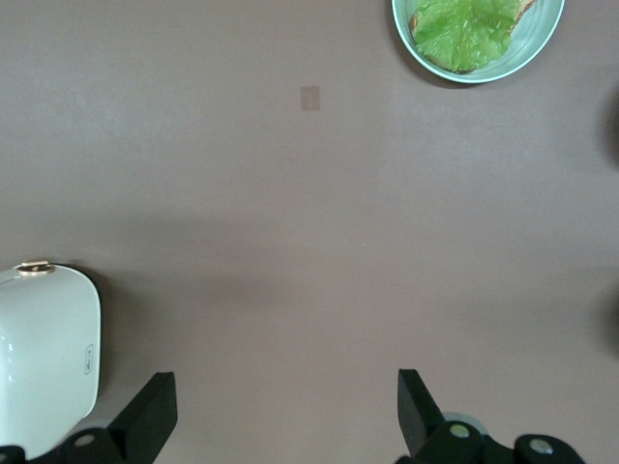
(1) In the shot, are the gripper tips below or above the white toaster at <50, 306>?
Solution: Below
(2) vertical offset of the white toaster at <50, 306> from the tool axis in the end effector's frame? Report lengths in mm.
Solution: Down 43 mm
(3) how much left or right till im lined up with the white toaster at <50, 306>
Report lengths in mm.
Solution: Left 293 mm
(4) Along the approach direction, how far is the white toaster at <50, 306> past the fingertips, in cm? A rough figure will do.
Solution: 26 cm
